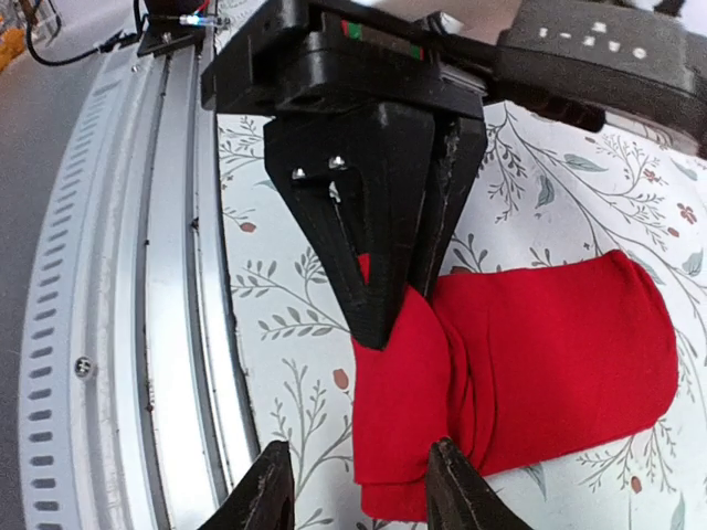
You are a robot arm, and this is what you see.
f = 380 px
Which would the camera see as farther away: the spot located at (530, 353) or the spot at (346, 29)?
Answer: the spot located at (530, 353)
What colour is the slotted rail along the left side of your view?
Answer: White or light grey
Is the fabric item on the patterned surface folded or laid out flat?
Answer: It is folded, with one part doubled over beside the other.
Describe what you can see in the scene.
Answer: A red piece of fabric lies folded on a white surface patterned with leafy sprigs and small reddish flowers. A black robotic gripper reaches in from the top right and is at the fabric, while the tips of two more black fingers show at the bottom edge. Pale metal rails, one with a row of slots, run along the left side beside a grey area.
